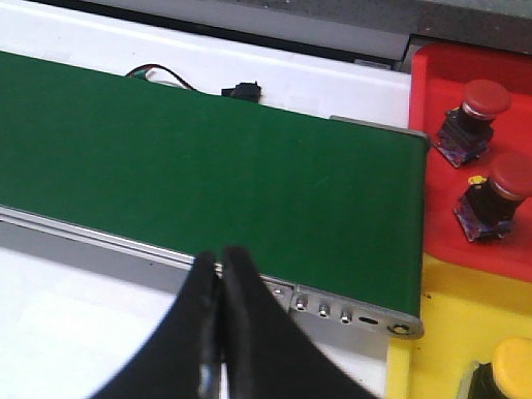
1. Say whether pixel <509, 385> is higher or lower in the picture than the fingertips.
Pixel <509, 385> is lower in the picture.
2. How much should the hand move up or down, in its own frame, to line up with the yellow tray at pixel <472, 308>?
The gripper's vertical error to the yellow tray at pixel <472, 308>, expressed in its own frame, is 17.1 centimeters down.
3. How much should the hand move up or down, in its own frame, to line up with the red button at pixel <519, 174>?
For the arm to point straight at the red button at pixel <519, 174>, its up/down shift in gripper coordinates is 7.2 centimeters down.
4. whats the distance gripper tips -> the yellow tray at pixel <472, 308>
Around 33.4 centimeters to the yellow tray.
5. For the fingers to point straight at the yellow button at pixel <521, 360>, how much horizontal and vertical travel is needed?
That's 16.6 centimeters to the right and 13.7 centimeters down.
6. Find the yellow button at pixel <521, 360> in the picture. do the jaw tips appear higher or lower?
In the picture, the jaw tips appear higher than the yellow button at pixel <521, 360>.
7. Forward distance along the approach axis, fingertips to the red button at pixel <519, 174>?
Around 23.9 centimeters forward.
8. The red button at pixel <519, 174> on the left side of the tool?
No
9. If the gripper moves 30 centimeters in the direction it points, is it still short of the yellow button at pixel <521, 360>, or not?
No
